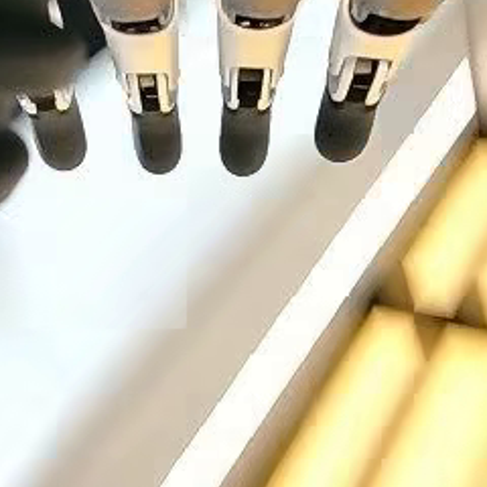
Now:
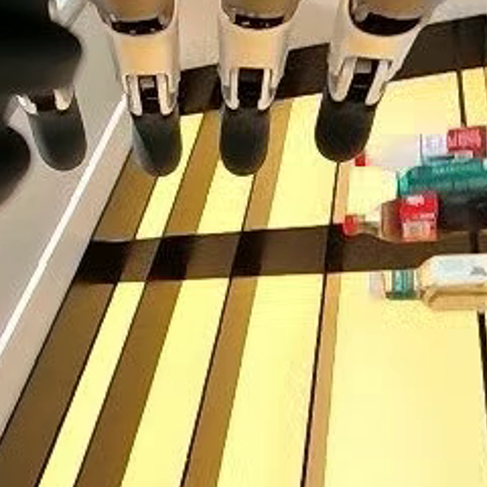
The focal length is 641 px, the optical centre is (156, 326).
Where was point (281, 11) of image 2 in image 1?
on the gripper
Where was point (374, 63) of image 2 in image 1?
on the gripper
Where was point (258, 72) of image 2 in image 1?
on the gripper
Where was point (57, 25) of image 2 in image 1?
on the gripper
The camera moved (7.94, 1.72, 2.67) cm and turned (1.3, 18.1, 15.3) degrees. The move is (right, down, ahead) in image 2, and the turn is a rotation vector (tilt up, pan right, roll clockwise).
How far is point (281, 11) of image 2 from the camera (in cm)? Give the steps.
Match in image 1: it moves with the camera, so can't triangulate
Depth by eye ≈ 13.5 cm
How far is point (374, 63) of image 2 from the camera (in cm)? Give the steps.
Match in image 1: it moves with the camera, so can't triangulate
Depth by eye ≈ 13.6 cm
